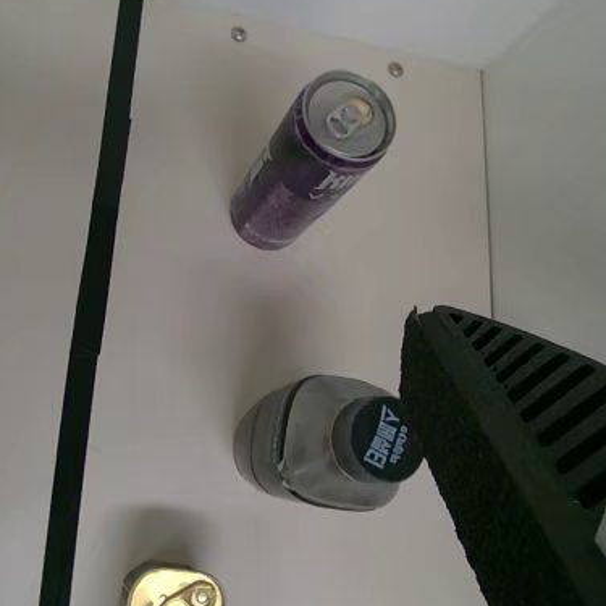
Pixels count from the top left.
Query: Trimming the image from the top edge downward, which of the black strip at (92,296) or the bottle at (330,441) stays visible longer?
Result: the bottle
Query: Would 'it's to the right of the black strip' be a correct hint for locating the bottle at (330,441) in this photo?
Result: yes
Query: Would a person facing the camera need to reach to their right to get the black strip?
Result: yes
Query: Suppose the image is a map with north at the top. Is the bottle at (330,441) north of the black strip?
Result: no
